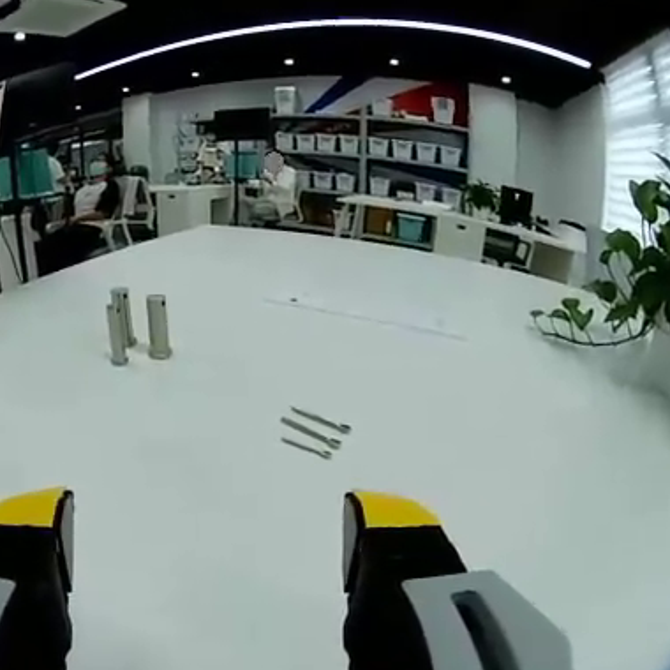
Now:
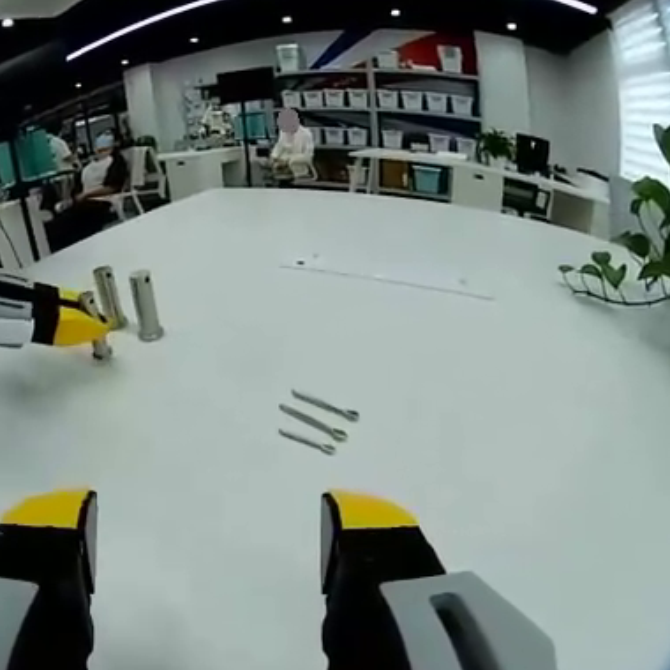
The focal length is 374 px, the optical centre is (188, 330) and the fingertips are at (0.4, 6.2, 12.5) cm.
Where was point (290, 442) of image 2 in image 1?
[292, 449]
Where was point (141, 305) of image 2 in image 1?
[154, 326]
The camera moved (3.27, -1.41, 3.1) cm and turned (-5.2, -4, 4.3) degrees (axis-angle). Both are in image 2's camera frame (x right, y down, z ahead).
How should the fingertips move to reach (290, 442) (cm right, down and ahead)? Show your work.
In image 1: (292, 449)
Lens distortion: small
Corrected for the turn = (292, 449) rotated by (5.2, 4, -4.3) degrees = (325, 406)
Parallax in y = 406 − 442 = -36 px
Pixels from centre = 406 − 330 = 76 px
Depth = (focal length × move down − pixels from centre × move ahead) ÷ parallax = (374 × (-1.41) − 76 × 3.1) ÷ (-36) = (-527.34 − 235.6) ÷ (-36) = -762.94 ÷ (-36) = 21.2 cm
Right of the camera ≈ 6.1 cm
Down from the camera ≈ 6.8 cm
Offset = (right, down, depth) − fingertips = (6.1, 6.8, 21.2) − (0.4, 6.2, 12.5) = (5.7, 0.6, 8.7) cm
Between the fingers? no
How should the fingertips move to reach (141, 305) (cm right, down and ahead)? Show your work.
In image 1: (154, 326)
Lens distortion: small
Corrected for the turn = (154, 326) rotated by (5.2, 4, -4.3) degrees = (179, 294)
Parallax in x = 179 − 141 = 38 px
Pixels from centre = 179 − 188 = -9 px
Depth = (focal length × move right − pixels from centre × move ahead) ÷ parallax = (374 × 3.27 − (-9) × 3.1) ÷ 38 = (1222.98 − (-27.9)) ÷ 38 = 1250.88 ÷ 38 = 32.9 cm
Right of the camera = (x − centre x) × depth ÷ focal length = (141 − 188) × 32.9 ÷ 374 = -4.1 cm
Down from the camera = (y − centre y) × depth ÷ focal length = (305 − 330) × 32.9 ÷ 374 = -2.2 cm
Offset = (right, down, depth) − fingertips = (-4.1, -2.2, 32.9) − (0.4, 6.2, 12.5) = (-4.5, -8.4, 20.4) cm
Between the fingers? no
